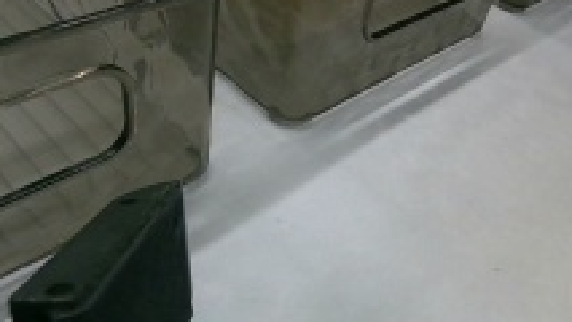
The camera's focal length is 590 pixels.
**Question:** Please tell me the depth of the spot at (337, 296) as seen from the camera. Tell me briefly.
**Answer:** I'd say 182 millimeters.

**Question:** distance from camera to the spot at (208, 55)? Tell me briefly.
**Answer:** I'd estimate 176 millimeters.

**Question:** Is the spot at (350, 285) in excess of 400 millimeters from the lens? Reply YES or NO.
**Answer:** NO.

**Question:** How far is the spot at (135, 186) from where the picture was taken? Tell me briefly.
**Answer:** The camera is 189 millimeters from the spot at (135, 186).

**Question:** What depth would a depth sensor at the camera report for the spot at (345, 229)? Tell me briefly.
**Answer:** The spot at (345, 229) sits about 203 millimeters away.

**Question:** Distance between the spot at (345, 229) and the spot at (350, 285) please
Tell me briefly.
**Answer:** Around 24 millimeters.

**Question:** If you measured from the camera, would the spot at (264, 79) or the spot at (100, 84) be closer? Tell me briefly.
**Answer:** The spot at (100, 84) is nearer.

